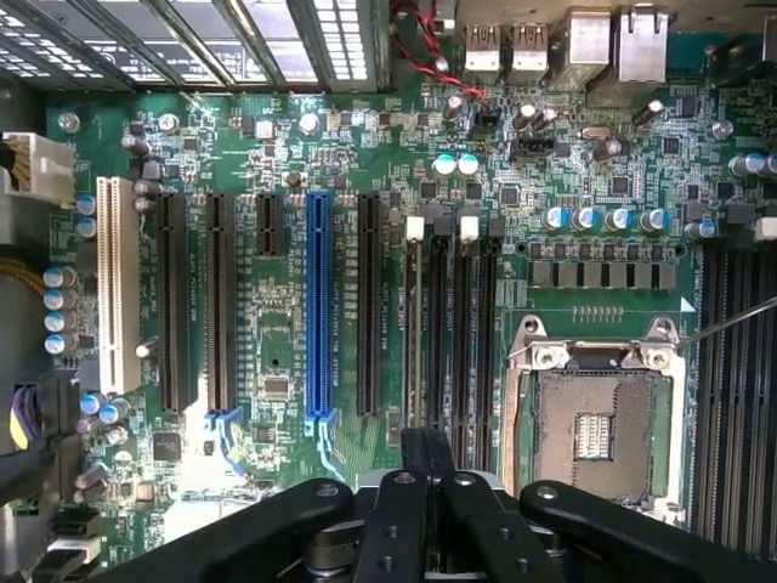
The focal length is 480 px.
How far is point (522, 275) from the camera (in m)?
0.20
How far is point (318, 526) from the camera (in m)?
0.09
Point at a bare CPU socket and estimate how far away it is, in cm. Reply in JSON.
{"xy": [591, 430], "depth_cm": 20.1}
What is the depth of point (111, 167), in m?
0.20
